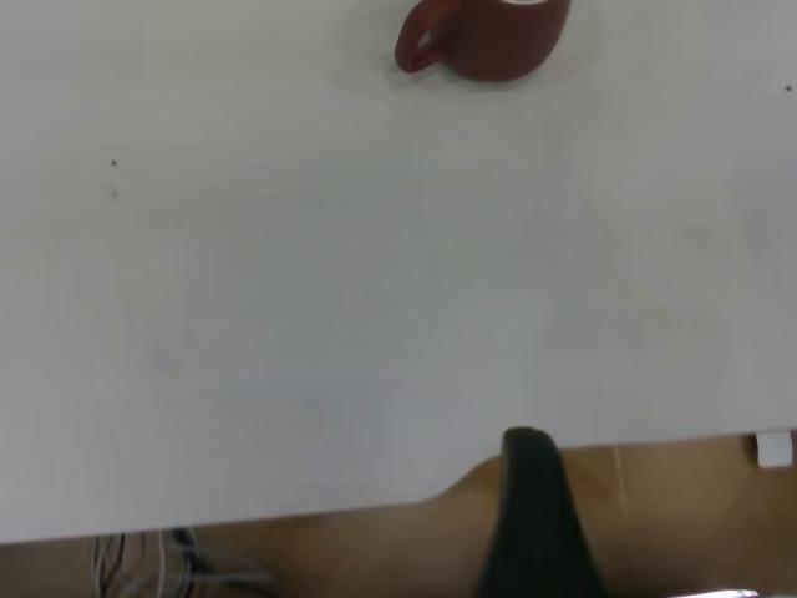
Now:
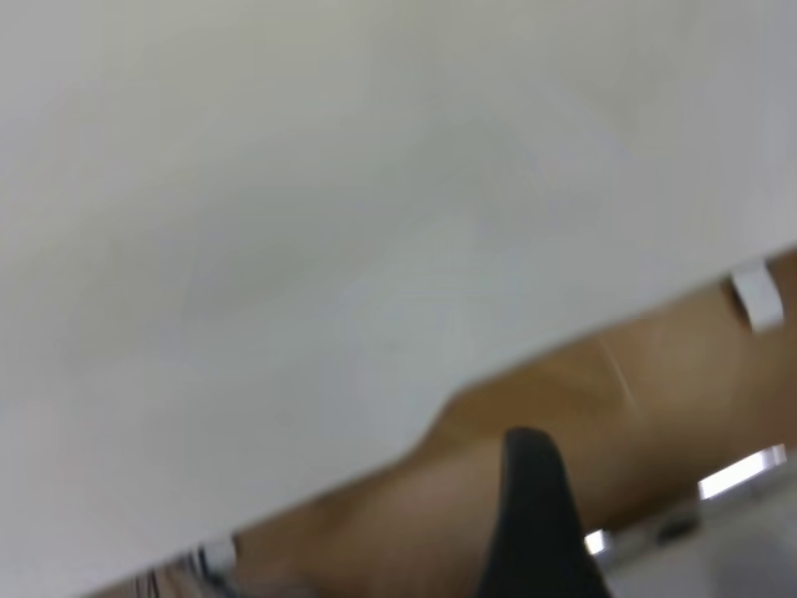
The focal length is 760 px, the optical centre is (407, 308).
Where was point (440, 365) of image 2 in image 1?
[483, 428]
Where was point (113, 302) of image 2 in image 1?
[206, 277]
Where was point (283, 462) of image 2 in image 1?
[314, 472]
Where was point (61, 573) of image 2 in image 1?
[85, 511]
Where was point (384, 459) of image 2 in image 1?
[406, 498]
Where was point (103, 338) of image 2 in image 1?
[187, 307]
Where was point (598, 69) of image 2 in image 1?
[709, 198]
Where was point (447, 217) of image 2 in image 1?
[529, 292]
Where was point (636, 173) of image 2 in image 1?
[717, 306]
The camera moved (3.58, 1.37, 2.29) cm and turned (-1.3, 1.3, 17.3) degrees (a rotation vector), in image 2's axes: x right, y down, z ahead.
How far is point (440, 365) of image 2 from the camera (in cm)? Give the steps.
Same point in image 1: (483, 428)
Lens distortion: small
With the camera's turn undone = (483, 428) rotated by (1.3, -1.3, -17.3) degrees = (495, 385)
Disparity in x = 495 − 440 = 55 px
Pixels from centre = 495 − 407 = 88 px
Depth = (focal length × move right − pixels from centre × move ahead) / disparity = (760 × 3.58 − 88 × 2.29) / 55 = (2720.8 − 201.52) / 55 = 2519.28 / 55 = 45.8 cm
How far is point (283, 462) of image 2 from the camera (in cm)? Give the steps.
Same point in image 1: (314, 472)
Lens distortion: small
With the camera's turn undone = (314, 472) rotated by (1.3, -1.3, -17.3) degrees = (348, 477)
Disparity in x = 348 − 283 = 65 px
Pixels from centre = 348 − 407 = -59 px
Depth = (focal length × move right − pixels from centre × move ahead) / disparity = (760 × 3.58 − (-59) × 2.29) / 65 = (2720.8 − (-135.11)) / 65 = 2855.91 / 65 = 43.9 cm
